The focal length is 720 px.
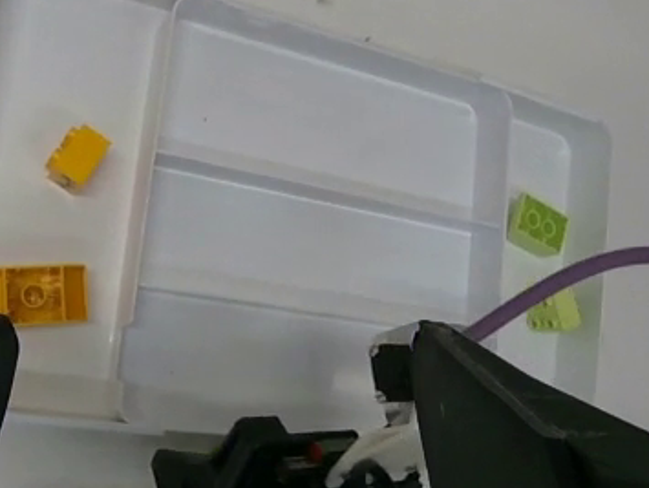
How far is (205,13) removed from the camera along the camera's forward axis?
461mm

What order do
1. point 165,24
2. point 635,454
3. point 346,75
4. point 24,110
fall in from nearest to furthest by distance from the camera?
point 635,454 → point 24,110 → point 165,24 → point 346,75

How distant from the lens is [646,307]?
64.9cm

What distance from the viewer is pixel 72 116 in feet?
1.39

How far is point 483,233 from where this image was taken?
56.6cm

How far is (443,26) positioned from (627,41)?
0.20m

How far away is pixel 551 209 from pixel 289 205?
216mm

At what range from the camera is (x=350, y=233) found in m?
0.51

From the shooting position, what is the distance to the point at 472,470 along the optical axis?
11.1 centimetres

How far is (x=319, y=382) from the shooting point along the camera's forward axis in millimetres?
486

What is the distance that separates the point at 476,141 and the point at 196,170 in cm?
23.2

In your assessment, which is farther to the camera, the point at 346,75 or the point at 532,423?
the point at 346,75

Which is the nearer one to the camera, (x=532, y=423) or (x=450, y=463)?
(x=532, y=423)

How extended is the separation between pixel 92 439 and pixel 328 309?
17.7 centimetres

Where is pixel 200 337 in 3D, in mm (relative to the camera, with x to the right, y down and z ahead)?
(-79, 59, 447)

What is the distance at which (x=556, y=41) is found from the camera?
0.63 metres

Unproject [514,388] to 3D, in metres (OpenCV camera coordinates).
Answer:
(0.027, 0.021, 0.105)

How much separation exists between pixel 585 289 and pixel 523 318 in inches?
2.10

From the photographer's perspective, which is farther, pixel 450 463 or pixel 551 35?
pixel 551 35

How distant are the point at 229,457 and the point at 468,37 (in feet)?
1.34

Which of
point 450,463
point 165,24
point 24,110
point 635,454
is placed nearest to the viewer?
point 635,454

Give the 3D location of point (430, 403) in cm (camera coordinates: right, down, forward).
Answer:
(1.9, 2.9, 13.4)

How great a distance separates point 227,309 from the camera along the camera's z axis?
18.04 inches
